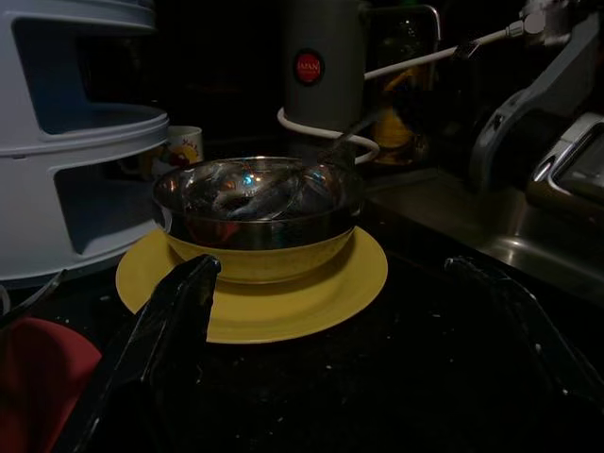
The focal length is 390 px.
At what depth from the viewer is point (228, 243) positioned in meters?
0.251

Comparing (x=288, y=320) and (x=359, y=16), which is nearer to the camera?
(x=288, y=320)

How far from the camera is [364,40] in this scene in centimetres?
51.9

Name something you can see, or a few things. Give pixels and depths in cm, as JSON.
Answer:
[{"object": "bowl", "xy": [256, 203], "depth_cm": 32.8}]

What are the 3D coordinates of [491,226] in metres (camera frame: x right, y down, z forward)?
(0.380, 0.009, 0.785)

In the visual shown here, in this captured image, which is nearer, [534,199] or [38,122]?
[534,199]

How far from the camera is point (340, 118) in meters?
0.532

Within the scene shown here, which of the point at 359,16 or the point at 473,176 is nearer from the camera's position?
the point at 473,176

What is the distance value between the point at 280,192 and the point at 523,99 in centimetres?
19.3

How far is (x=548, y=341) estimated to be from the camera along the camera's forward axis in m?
0.070

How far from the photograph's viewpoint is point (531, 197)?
21.9 centimetres

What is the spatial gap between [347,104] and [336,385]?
406 millimetres

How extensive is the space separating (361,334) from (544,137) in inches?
6.42

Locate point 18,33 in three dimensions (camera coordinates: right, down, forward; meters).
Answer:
(-0.191, -0.125, 0.256)

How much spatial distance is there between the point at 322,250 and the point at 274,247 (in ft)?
0.124

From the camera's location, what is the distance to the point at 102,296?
0.295 m

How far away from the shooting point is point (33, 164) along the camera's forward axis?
0.275 meters

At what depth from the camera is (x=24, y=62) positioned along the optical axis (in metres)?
0.261
